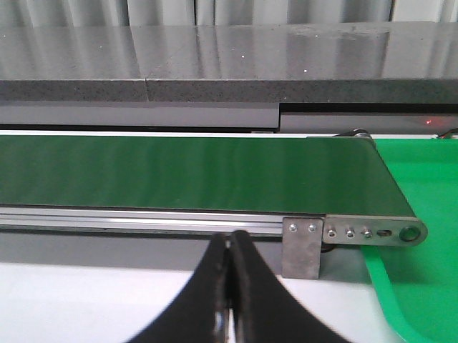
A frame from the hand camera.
- How far forward is the green tray at [413, 279], measured from the fingertips along where the gripper points (inches)? Roughly is fine.
- 7 in
- Must the jaws be moved left so they line up with the green tray at [413, 279]? Answer yes or no.
- no
- Relative to the claw's center line in the wrist camera, how far up or down is the green tray at [413, 279] (inches)? Roughly is fine.
- down by 6 in
